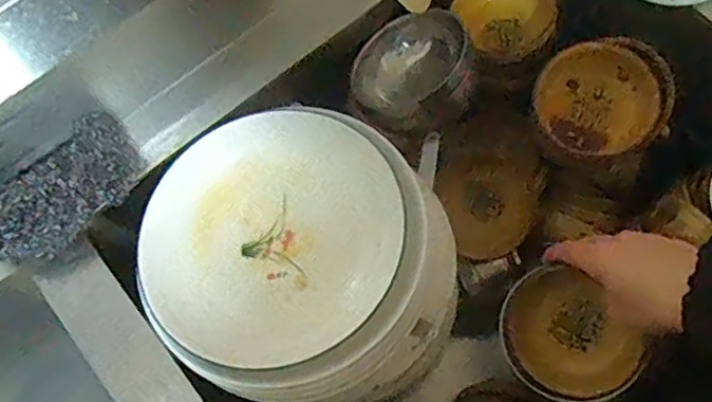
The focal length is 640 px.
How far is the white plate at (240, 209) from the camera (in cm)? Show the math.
Endpoints: (138, 238), (403, 238)
Real size ≈ 20.7 cm
Size in pixels = 403 − 138 = 265 px
Distance = focal length × real size / size in pixels = 640 × 20.7 / 265 = 50.0 cm
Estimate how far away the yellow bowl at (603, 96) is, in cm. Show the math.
Endpoints: (531, 96), (675, 96)
Real size ≈ 13.0 cm
Size in pixels = 675 − 531 = 144 px
Distance = focal length × real size / size in pixels = 640 × 13.0 / 144 = 57.8 cm
